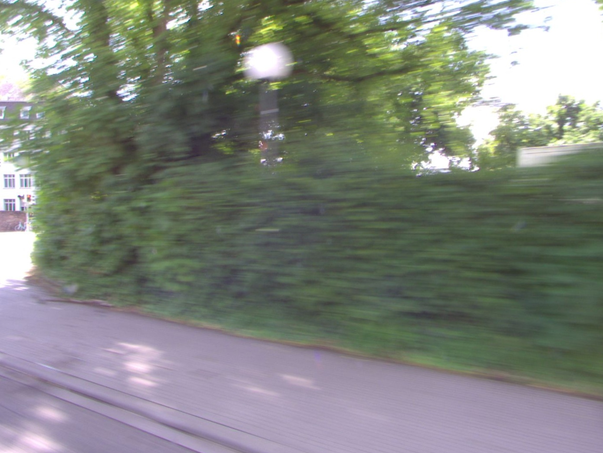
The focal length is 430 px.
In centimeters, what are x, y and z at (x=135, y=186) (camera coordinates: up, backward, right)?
(68, -737, -292)

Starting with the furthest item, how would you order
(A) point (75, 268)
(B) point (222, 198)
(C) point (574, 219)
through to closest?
(A) point (75, 268), (B) point (222, 198), (C) point (574, 219)

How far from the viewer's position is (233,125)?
8047 millimetres

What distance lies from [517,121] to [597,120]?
3166 cm

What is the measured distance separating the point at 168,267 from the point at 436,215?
4012 mm

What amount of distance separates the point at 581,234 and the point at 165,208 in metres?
5.04

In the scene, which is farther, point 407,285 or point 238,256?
point 238,256

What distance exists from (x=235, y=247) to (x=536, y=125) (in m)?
40.0

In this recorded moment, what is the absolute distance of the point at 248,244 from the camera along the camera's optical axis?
5590 millimetres

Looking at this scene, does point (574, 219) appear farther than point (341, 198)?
No

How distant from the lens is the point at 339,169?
200 inches

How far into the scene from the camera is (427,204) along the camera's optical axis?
4558mm

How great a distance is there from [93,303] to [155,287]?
148 cm

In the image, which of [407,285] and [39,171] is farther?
[39,171]

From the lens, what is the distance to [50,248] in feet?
30.9

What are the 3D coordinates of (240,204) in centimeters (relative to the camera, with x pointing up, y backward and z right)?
(28, -567, -82)

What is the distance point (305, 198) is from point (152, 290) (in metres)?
3.28

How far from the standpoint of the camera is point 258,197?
555 cm

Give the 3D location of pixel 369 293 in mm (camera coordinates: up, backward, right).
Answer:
(-740, -4919, 774)

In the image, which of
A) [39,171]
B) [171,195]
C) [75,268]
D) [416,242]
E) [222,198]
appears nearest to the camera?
[416,242]

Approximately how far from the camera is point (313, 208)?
514 centimetres

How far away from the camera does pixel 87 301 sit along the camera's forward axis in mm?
7378

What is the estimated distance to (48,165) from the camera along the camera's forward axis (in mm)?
8052
